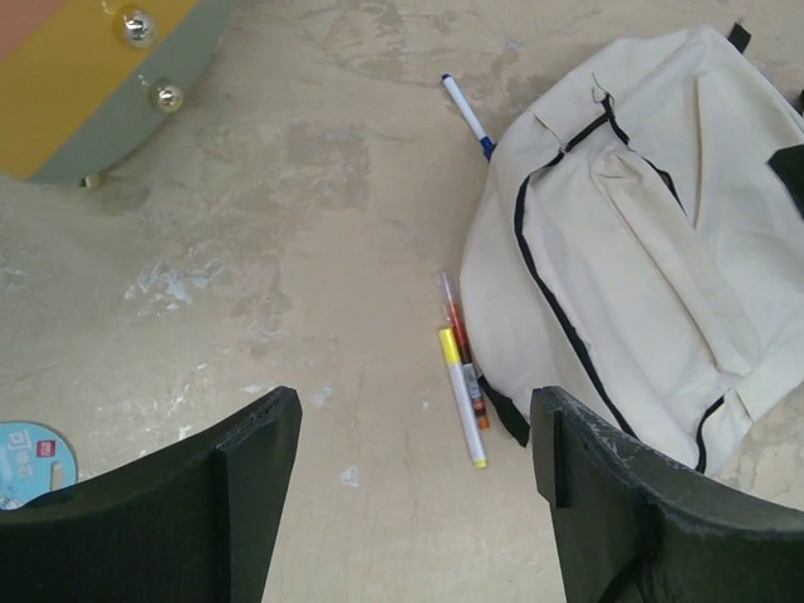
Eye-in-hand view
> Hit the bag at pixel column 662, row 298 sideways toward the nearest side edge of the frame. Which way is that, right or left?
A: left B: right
B
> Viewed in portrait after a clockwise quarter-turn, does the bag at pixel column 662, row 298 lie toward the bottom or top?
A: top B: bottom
B
